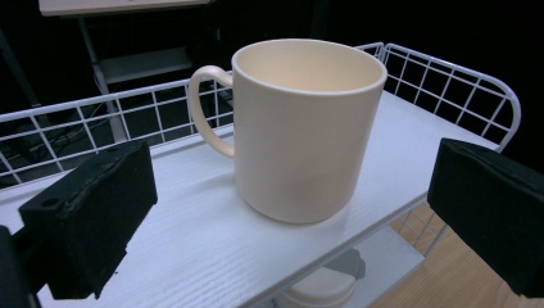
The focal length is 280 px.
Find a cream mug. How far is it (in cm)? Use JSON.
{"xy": [306, 128], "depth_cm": 12.7}
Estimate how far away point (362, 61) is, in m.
0.16
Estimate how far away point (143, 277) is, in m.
0.14
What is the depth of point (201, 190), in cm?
19.4
